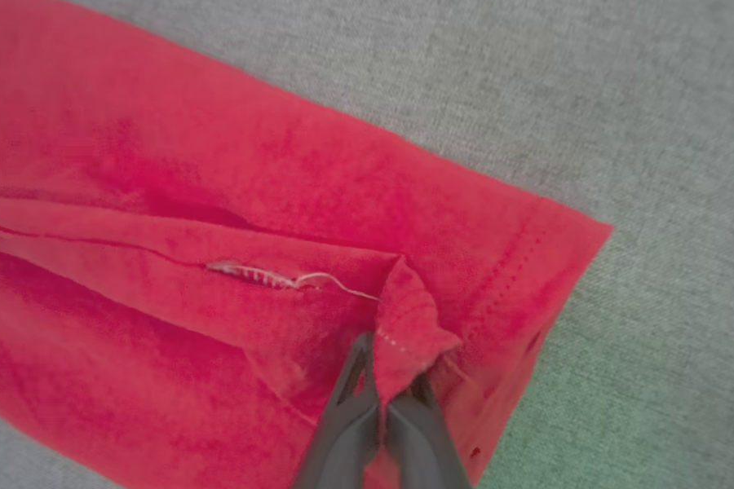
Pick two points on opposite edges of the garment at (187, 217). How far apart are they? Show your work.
True size ≈ 13.4 cm
Edge pixels: (85, 464), (247, 76)
Apparent size = √((247 − 85)² + (464 − 76)²) = 420 px
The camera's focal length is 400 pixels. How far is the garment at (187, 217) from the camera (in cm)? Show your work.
Distance = focal length × true size / apparent size = 400 × 13.4 / 420 = 12.8 cm
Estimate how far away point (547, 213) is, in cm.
10.2
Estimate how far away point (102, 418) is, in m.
0.129
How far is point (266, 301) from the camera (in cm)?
11.4
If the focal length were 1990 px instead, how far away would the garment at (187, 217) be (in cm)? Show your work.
Distance = focal length × true size / apparent size = 1990 × 13.4 / 420 = 63.5 cm
